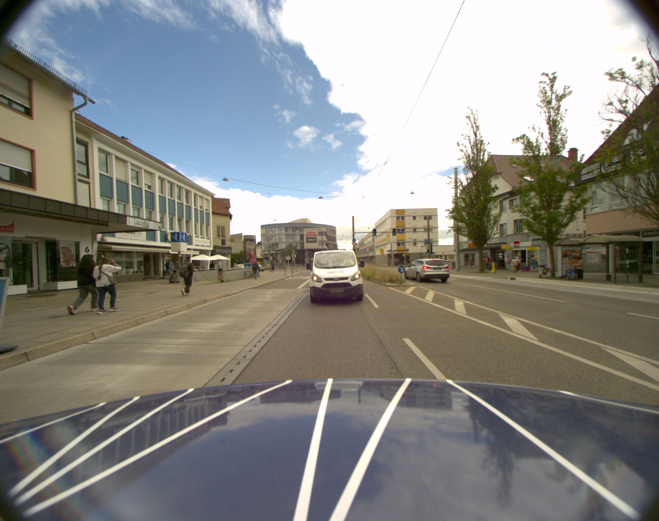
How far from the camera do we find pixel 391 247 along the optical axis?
61.7m

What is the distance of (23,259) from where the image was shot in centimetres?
1124

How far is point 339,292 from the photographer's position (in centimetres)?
843

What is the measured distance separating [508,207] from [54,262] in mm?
37663

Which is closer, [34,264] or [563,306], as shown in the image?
[563,306]

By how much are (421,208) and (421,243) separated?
903 cm

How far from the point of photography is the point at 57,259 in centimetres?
1127

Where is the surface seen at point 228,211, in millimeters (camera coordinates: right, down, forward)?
(-14962, -7549, 34029)

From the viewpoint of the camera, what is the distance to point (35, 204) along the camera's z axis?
8.18 meters

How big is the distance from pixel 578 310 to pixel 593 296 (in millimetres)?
4705

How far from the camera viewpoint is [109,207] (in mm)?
16080

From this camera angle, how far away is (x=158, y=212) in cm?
2003

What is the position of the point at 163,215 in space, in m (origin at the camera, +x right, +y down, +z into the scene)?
(-15.23, -4.34, 21.06)

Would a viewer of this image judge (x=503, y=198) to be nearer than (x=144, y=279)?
No

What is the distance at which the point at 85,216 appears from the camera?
979 centimetres

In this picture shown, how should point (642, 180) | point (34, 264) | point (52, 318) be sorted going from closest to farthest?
point (52, 318) < point (34, 264) < point (642, 180)

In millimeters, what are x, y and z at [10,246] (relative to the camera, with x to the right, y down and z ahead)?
(-12347, -634, 8926)

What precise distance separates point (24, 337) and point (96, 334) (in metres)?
1.35

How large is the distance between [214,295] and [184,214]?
56.7ft

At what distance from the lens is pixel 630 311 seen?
267 inches

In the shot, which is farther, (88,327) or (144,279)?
(144,279)

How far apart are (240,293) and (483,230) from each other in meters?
24.0

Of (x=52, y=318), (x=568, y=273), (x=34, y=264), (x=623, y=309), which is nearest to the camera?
(x=52, y=318)
